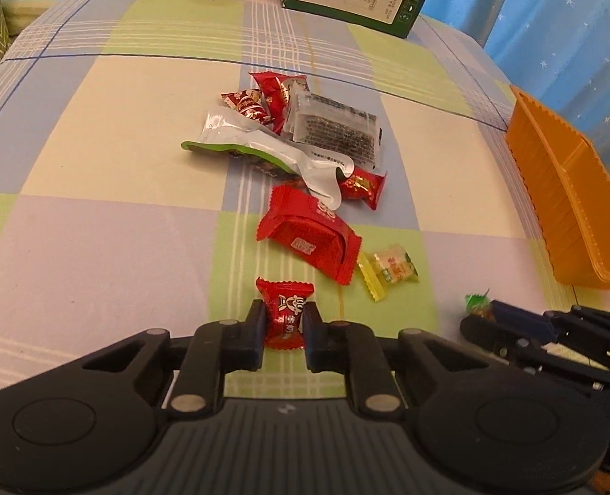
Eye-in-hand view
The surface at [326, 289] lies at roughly 20.3 cm from the camera.
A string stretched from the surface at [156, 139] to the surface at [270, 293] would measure 15.0 cm.
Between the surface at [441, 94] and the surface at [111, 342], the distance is 43.6 cm.
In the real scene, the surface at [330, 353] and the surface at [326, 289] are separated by 10.7 cm, point to point.
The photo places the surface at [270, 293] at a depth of 15.7 cm.
